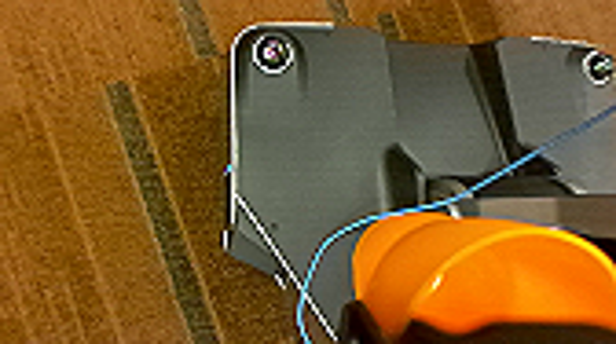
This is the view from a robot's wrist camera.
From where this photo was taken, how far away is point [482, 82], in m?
About 0.546 metres.

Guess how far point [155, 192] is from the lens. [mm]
I'd say 676 millimetres.

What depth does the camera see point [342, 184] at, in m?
Close to 0.432 metres.

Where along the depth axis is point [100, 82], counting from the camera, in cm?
That's 67.6 centimetres.

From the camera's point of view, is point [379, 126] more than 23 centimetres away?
yep

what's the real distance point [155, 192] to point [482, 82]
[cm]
The distance is about 63.8 centimetres.

